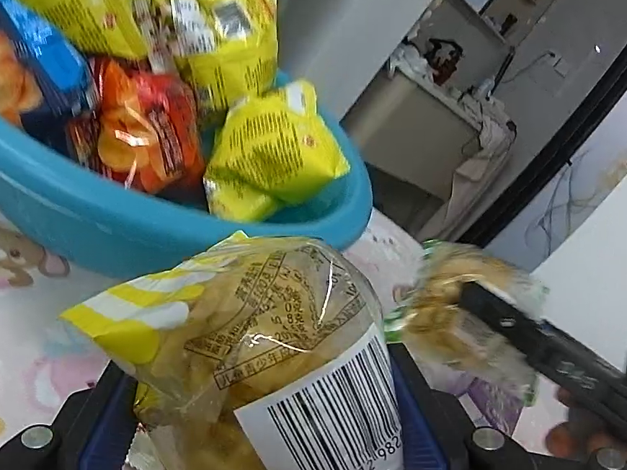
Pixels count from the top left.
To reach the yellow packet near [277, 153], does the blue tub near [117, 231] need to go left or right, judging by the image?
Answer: right
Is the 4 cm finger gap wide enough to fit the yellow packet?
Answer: Nope
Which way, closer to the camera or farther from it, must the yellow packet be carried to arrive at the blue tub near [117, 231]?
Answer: closer
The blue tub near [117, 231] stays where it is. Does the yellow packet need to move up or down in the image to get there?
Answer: down
